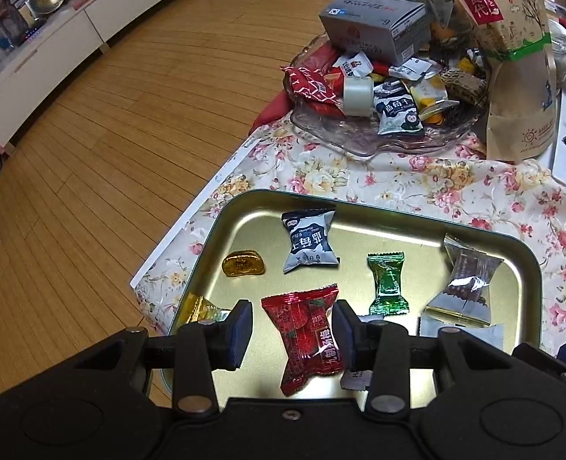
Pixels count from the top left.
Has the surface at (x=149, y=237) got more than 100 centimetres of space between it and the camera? No
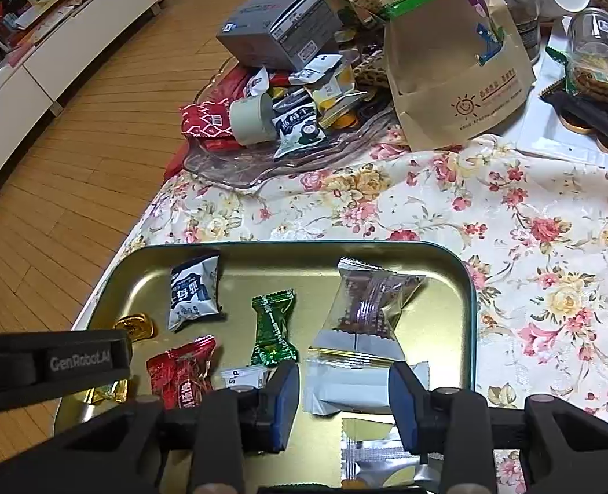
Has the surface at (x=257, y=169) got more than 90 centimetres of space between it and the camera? No
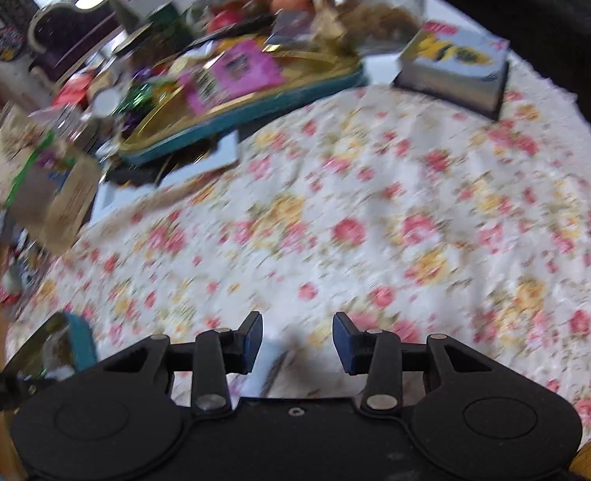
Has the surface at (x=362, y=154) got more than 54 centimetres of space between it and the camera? No
